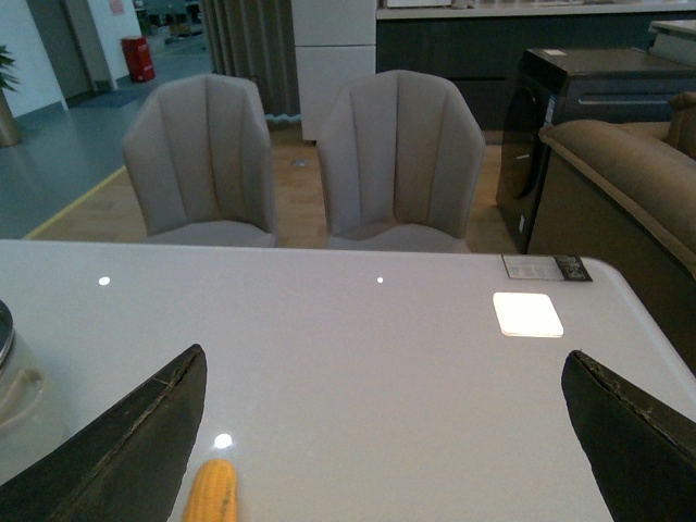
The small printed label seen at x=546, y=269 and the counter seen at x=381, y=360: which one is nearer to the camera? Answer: The counter
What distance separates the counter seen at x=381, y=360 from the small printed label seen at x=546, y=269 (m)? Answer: 0.371 m
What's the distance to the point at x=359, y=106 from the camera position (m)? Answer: 1.129 m
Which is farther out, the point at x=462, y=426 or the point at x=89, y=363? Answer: The point at x=89, y=363
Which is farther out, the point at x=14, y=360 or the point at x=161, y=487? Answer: The point at x=14, y=360
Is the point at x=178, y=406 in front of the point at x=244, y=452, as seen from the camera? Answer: Yep
